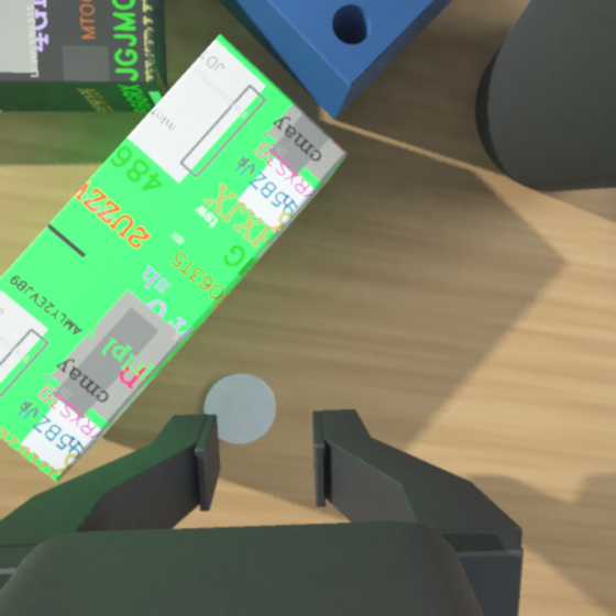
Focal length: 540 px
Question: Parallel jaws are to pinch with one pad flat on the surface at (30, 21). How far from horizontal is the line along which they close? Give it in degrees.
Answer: 90

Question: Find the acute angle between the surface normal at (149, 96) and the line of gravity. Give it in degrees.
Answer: 90

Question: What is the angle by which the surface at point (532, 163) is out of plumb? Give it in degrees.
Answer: 8

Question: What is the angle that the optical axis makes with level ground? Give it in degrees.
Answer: 84

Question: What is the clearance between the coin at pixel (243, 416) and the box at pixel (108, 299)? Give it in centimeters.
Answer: 1.7

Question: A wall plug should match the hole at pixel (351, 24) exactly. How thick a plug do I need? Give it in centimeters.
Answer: 1.1

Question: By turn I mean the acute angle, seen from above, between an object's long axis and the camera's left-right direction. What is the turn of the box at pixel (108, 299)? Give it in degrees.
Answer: 49

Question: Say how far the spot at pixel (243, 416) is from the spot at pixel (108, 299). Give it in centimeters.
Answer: 6.7

